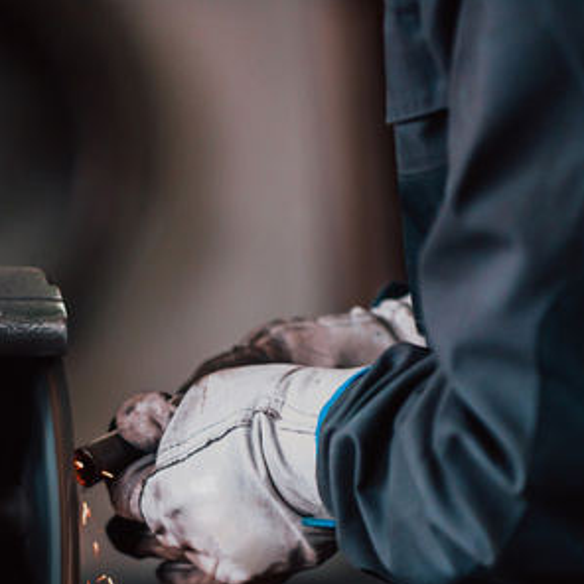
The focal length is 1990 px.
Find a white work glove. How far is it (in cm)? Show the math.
Position in the image: (229, 480)
Endpoints: (162, 583), (300, 367)
Apparent span = sqrt((300 - 162)^2 + (583 - 367)^2) = 256 px
Real span ≈ 14.0 cm
Distance = focal length * real span / apparent span = 1990 * 14.0 / 256 = 108.8 cm
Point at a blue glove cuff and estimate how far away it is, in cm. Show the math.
Position in the image: (318, 431)
Endpoints: (314, 527), (362, 367)
Apparent span = sqrt((362 - 314)^2 + (527 - 367)^2) = 167 px
Real span ≈ 8.9 cm
Distance = focal length * real span / apparent span = 1990 * 8.9 / 167 = 106.1 cm
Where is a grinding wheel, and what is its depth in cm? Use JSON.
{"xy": [6, 508], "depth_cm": 106.6}
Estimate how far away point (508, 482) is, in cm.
84.7
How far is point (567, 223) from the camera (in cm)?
81.5
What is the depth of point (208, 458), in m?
1.09
